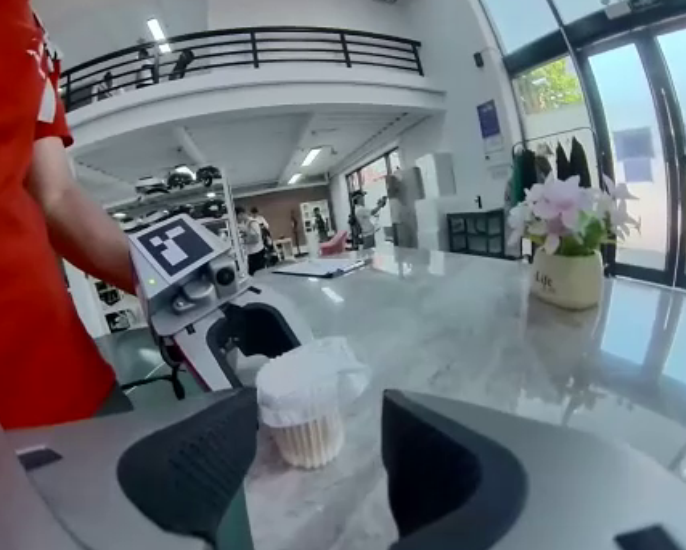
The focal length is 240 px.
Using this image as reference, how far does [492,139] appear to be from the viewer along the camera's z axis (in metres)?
2.192

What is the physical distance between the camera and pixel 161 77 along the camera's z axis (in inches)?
70.24

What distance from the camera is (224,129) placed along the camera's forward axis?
262.3cm

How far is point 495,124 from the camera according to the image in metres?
2.087

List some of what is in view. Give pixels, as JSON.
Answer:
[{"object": "lid", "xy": [310, 378]}]

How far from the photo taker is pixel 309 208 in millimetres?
4645

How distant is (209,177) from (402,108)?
237.6 cm

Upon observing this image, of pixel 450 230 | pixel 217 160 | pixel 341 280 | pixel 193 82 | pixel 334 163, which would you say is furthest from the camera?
pixel 334 163

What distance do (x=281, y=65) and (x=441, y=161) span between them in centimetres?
224.5

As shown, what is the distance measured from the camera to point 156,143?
2.377 meters

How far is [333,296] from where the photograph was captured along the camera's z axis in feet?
1.550

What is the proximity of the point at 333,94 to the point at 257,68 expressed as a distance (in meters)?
0.862

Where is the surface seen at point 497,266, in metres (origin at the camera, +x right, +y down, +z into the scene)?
(0.334, -0.017, 0.480)

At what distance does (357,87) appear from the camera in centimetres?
226.8

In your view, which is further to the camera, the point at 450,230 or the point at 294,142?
the point at 294,142

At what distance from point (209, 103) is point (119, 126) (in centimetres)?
95.3

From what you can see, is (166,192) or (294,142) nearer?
(166,192)

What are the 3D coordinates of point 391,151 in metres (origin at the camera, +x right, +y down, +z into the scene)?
(0.922, -2.276, 4.163)
